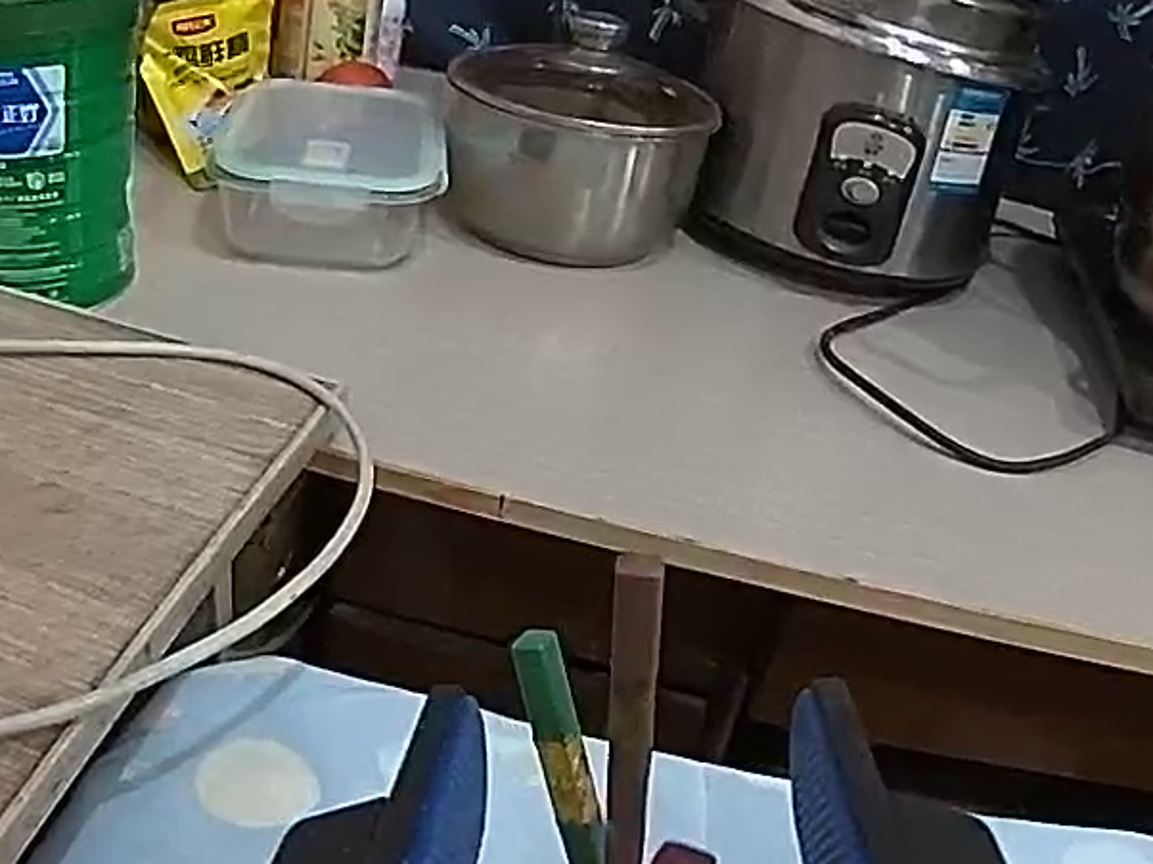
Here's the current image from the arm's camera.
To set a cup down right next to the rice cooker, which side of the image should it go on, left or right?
Right

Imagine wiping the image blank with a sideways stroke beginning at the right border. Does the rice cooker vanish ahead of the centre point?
Yes

